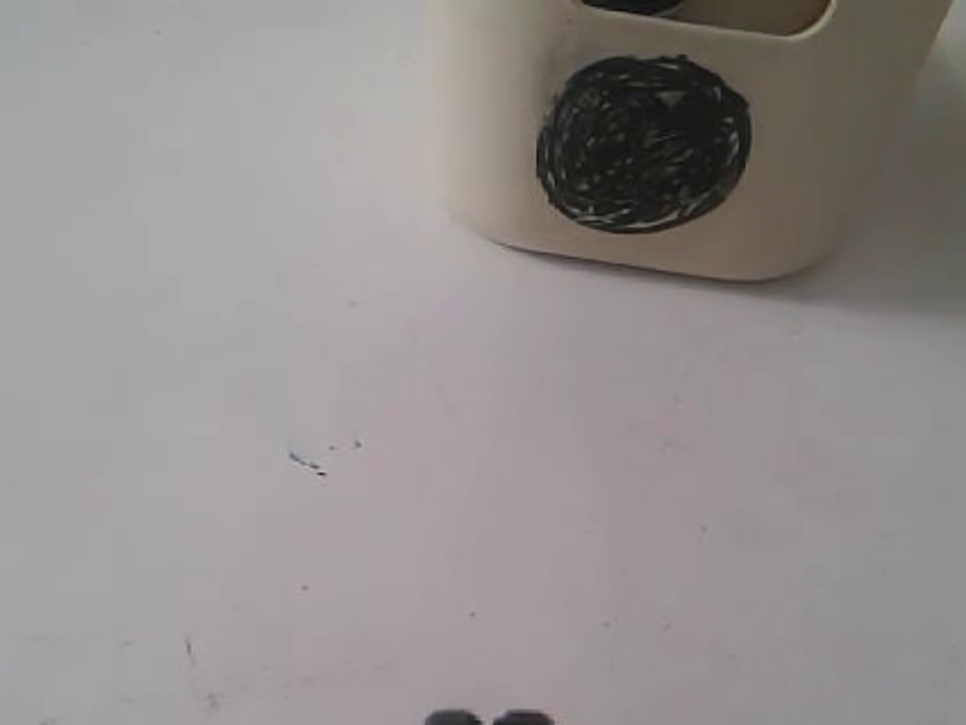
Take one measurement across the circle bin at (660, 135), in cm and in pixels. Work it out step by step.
True size ~ 11.1 cm
Edges: (439, 139), (883, 139)
Apparent size = 883 - 439 = 444 px
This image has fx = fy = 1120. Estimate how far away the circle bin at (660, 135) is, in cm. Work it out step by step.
Depth = focal length * true size / apparent size = 1120 * 11.1 / 444 = 28.0 cm
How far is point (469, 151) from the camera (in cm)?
29.3
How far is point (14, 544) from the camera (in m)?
0.25
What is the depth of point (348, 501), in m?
0.26
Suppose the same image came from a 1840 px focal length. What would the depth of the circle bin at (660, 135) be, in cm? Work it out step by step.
Depth = focal length * true size / apparent size = 1840 * 11.1 / 444 = 46.0 cm
